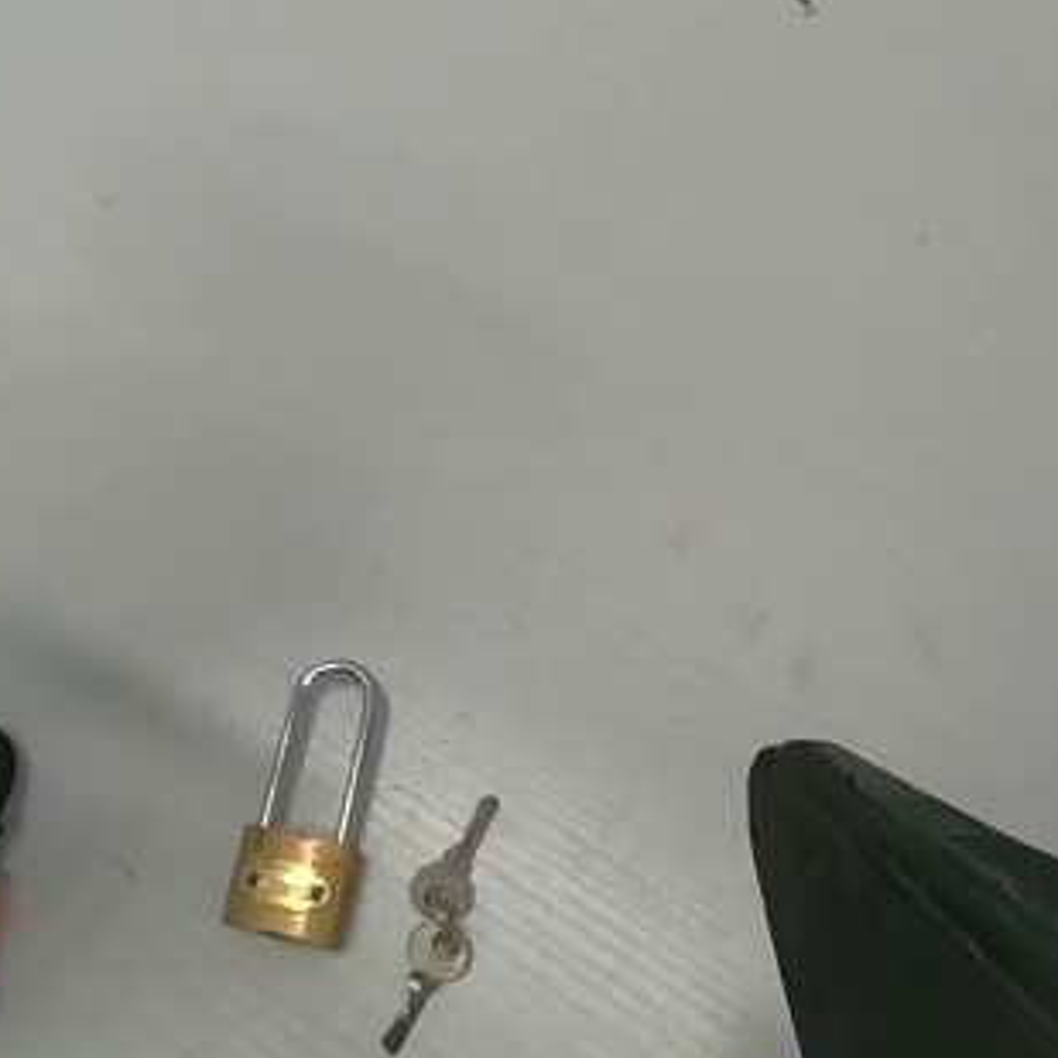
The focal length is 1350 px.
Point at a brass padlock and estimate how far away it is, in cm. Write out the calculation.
Position in the image: (292, 891)
Edge pixels: (280, 935), (348, 662)
Size in pixels = √((348 − 280)² + (935 − 662)²) = 281 px
Actual size ≈ 7.4 cm
Depth = focal length × actual size / size in pixels = 1350 × 7.4 / 281 = 35.6 cm
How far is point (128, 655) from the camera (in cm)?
37.7
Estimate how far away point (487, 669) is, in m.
0.351
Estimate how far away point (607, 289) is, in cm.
38.5
